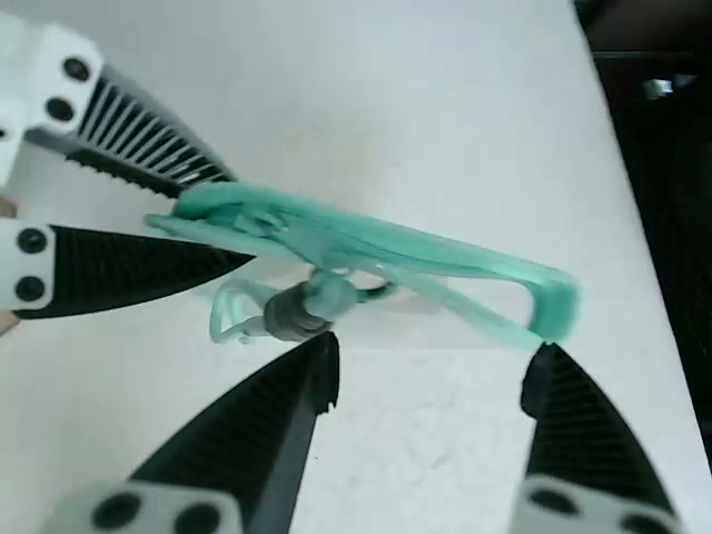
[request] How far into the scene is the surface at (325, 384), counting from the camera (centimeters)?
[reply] 13.1 centimeters.
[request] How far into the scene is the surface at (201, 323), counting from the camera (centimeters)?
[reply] 33.0 centimeters.
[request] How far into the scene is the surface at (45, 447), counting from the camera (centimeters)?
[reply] 28.2 centimeters.
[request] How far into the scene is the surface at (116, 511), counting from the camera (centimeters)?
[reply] 7.5 centimeters.
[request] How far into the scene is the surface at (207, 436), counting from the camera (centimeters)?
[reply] 9.9 centimeters.
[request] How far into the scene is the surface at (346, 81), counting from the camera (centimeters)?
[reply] 41.6 centimeters.
